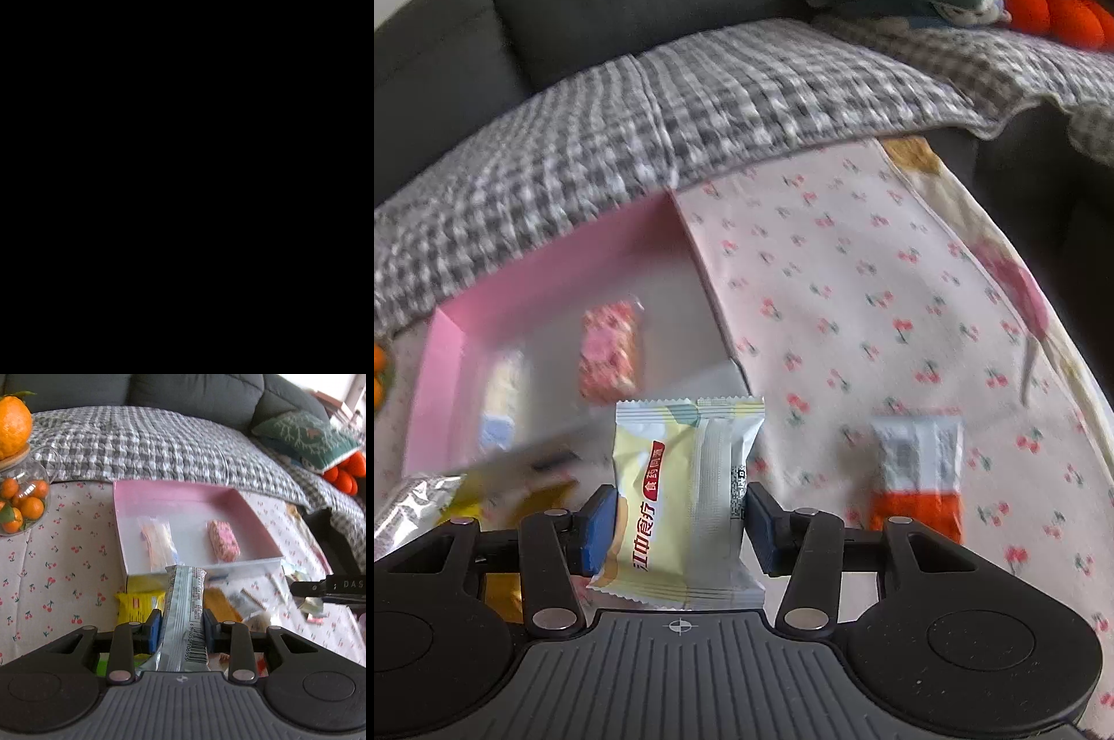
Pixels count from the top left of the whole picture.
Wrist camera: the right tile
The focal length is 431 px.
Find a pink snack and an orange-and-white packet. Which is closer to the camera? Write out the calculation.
Pink snack: at (609, 351), depth ~ 26.8 cm
Orange-and-white packet: at (918, 475), depth ~ 17.9 cm
Depths: 17.9 < 26.8
Answer: orange-and-white packet
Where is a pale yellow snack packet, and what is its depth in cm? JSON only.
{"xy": [687, 499], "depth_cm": 12.8}
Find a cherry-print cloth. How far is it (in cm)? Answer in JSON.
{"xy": [854, 268], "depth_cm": 27.2}
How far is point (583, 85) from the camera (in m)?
0.574
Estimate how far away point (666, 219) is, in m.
0.337
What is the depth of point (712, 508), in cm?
12.5
